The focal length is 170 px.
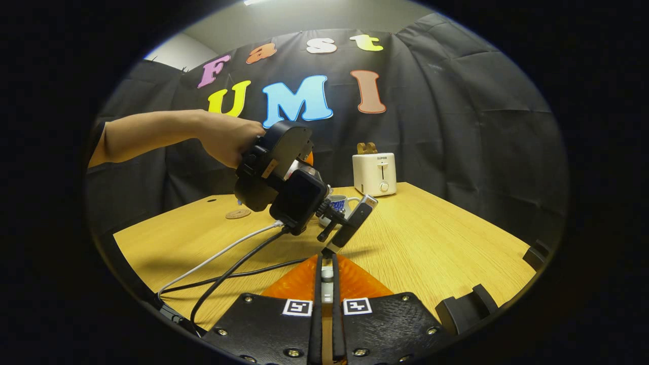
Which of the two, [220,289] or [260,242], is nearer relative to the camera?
[220,289]

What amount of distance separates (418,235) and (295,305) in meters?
0.277

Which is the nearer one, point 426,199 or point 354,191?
point 426,199

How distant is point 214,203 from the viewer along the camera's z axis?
0.663 meters

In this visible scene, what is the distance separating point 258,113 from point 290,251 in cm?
75.6

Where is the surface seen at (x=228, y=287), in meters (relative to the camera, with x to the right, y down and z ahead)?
(-0.141, 0.166, 0.158)

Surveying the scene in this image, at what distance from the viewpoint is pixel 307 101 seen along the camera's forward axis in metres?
0.691

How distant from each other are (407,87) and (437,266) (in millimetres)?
933

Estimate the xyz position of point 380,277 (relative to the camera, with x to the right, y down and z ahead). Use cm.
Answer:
(7.2, 13.5, 17.2)

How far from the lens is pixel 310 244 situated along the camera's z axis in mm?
290

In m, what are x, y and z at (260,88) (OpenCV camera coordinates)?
(-0.351, -0.595, 0.670)

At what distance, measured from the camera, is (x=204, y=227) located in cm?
37.4

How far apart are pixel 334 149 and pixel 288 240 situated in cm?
55.5

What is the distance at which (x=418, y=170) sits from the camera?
2.363ft

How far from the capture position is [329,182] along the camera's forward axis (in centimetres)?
78.4

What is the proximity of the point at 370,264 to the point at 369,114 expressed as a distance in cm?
74.9

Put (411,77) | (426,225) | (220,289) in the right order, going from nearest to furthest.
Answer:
(220,289) → (426,225) → (411,77)

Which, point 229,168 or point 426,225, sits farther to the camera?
point 229,168

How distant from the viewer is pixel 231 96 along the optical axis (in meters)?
0.669

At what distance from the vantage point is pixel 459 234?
22.0cm

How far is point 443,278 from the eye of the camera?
0.132 m

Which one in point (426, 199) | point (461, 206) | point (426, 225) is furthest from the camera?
point (461, 206)
